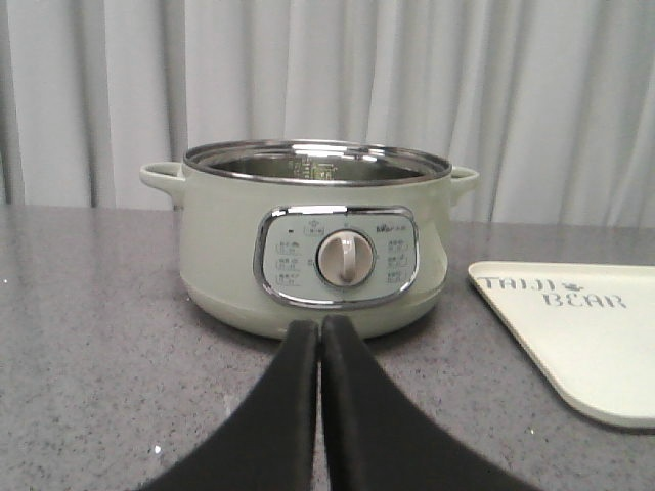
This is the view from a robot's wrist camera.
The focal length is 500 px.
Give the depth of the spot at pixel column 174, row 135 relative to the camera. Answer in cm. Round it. 78 cm
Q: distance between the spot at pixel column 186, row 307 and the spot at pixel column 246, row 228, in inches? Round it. 6 in
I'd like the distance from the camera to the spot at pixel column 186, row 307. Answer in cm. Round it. 46 cm
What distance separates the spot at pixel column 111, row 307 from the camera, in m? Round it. 0.46 m
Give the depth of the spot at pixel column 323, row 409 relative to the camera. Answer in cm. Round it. 10 cm
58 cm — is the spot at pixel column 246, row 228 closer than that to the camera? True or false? true
